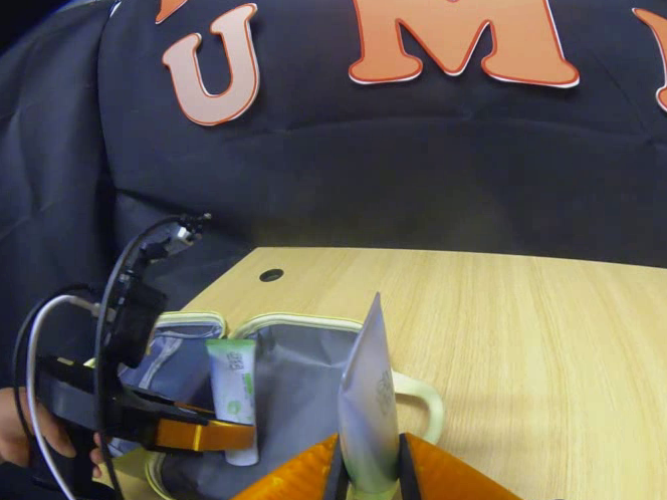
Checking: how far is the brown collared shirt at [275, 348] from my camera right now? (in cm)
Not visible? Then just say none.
none
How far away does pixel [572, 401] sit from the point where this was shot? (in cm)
Approximately 27.2 cm.
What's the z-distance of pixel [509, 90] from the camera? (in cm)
39.8 cm, roughly.
